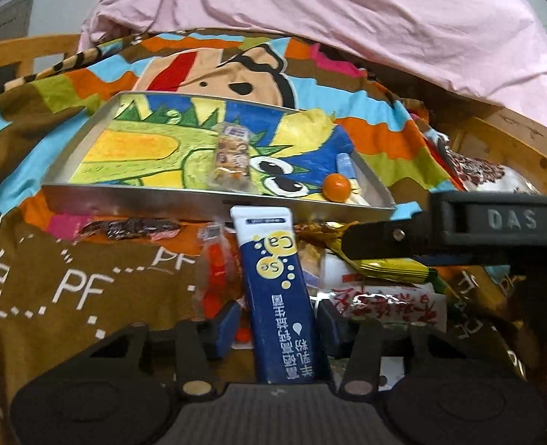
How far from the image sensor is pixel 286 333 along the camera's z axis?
13.9 centimetres

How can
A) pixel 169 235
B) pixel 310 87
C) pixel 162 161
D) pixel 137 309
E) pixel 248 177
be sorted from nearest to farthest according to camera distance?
pixel 137 309 → pixel 169 235 → pixel 248 177 → pixel 162 161 → pixel 310 87

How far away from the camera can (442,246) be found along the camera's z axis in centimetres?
8.1

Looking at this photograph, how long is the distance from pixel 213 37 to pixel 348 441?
0.686 metres

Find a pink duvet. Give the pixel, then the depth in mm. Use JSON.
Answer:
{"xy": [313, 28], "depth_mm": 546}

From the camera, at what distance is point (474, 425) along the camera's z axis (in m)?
0.033

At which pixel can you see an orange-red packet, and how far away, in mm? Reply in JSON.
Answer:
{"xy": [217, 277], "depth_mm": 148}

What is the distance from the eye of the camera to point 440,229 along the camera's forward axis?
8.0 cm

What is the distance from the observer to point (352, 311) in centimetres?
15.9

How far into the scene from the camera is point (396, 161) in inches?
16.99

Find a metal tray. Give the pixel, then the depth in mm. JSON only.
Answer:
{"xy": [128, 201], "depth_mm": 204}

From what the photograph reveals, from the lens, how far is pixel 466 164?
467 millimetres

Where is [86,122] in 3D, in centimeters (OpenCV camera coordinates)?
(-22.6, -12.5, 26.2)

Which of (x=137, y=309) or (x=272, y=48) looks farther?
(x=272, y=48)

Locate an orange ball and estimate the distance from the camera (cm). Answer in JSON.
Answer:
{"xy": [336, 187], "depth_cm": 29.7}

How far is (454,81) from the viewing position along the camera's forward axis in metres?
0.514

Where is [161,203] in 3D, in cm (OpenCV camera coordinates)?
(-9.1, -1.7, 21.1)

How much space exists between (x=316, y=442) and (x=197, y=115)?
419 millimetres

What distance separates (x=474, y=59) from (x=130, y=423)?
83.3 cm

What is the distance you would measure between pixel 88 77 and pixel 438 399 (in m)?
0.564

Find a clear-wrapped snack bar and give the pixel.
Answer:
(234, 162)

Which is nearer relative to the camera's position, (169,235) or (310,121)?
(169,235)

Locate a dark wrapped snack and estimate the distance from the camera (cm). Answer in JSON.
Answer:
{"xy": [128, 229], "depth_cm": 19.3}
